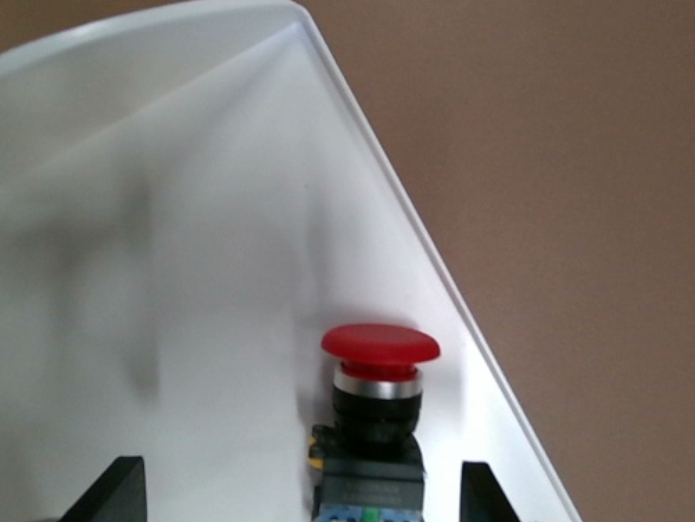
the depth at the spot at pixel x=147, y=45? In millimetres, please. Its depth is about 157mm.
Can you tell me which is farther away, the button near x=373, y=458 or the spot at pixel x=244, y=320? It's the spot at pixel x=244, y=320.
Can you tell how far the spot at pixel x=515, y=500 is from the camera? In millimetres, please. Maybe 186mm.
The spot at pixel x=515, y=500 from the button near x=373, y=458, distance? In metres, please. Best guess: 0.059m.
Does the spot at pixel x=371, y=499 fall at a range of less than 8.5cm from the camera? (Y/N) N.
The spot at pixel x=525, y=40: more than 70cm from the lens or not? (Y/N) N.
